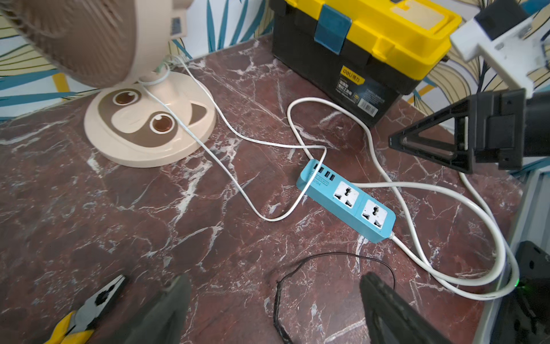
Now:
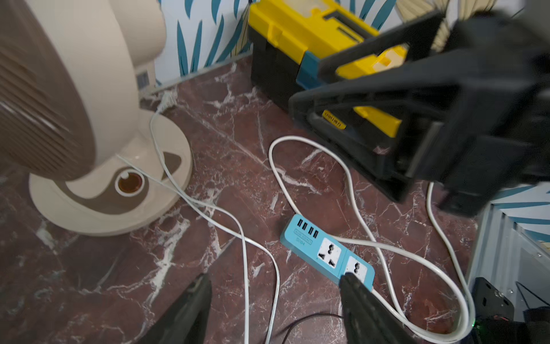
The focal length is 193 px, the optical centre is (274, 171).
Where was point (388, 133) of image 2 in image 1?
[409, 75]
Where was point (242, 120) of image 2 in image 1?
[262, 85]
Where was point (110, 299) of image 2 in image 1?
[141, 216]
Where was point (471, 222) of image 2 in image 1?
[514, 188]
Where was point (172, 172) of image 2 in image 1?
[198, 119]
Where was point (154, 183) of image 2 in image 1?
[182, 126]
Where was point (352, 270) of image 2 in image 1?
[371, 212]
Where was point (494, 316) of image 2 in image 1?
[542, 279]
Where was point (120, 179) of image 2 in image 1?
[154, 120]
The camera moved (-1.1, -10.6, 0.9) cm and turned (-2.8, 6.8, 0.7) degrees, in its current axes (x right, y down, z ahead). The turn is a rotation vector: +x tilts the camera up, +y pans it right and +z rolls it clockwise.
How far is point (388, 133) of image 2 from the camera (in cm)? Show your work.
Same point in image 1: (409, 75)
Lens distortion: small, but non-square pixels can throw off triangulation
Estimated depth ≈ 32.1 cm
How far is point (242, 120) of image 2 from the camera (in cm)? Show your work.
Same point in image 1: (262, 85)
Lens distortion: small, but non-square pixels can throw off triangulation
Estimated depth ≈ 43.8 cm
